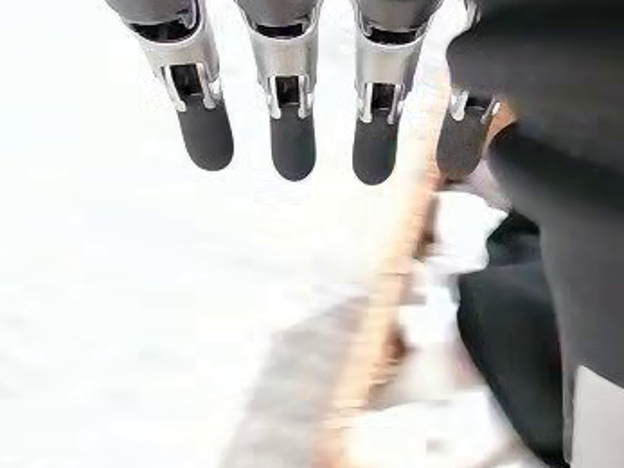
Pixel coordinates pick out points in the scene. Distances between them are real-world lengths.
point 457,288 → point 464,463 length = 9.0 centimeters
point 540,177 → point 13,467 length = 47.5 centimeters
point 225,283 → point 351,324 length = 12.5 centimeters
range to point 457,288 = 29.6 centimeters
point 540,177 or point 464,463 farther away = Point 464,463
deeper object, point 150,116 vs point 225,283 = Point 150,116
